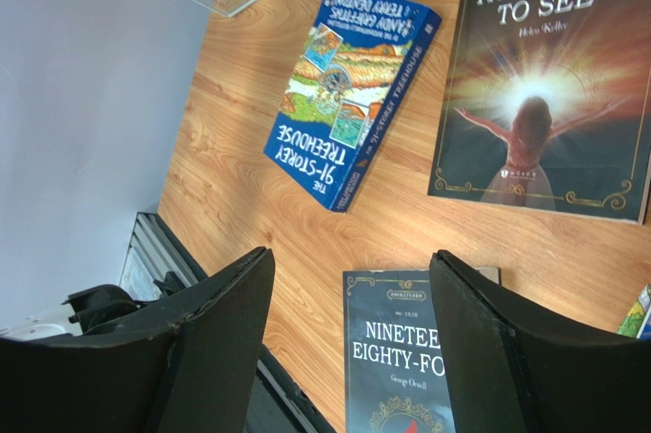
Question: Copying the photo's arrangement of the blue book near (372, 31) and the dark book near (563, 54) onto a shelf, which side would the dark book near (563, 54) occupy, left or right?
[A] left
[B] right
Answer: [B]

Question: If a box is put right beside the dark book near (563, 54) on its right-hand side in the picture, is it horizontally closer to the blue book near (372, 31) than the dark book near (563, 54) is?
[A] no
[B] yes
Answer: [A]

